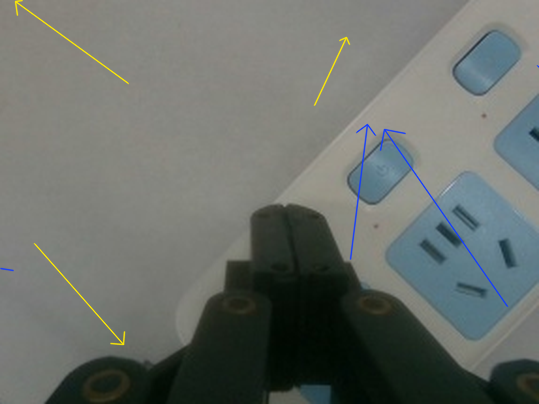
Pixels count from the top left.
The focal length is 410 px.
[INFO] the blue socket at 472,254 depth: 11.3 centimeters
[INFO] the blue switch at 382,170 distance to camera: 11.5 centimeters
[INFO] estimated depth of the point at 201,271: 14.6 centimeters
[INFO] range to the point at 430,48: 11.7 centimeters
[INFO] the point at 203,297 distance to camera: 10.7 centimeters
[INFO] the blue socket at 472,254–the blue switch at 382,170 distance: 3.3 centimeters
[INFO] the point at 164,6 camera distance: 15.1 centimeters
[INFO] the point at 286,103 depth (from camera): 14.8 centimeters
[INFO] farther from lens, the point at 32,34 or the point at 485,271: the point at 32,34
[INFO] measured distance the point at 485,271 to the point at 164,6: 13.9 centimeters
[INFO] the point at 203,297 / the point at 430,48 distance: 9.3 centimeters
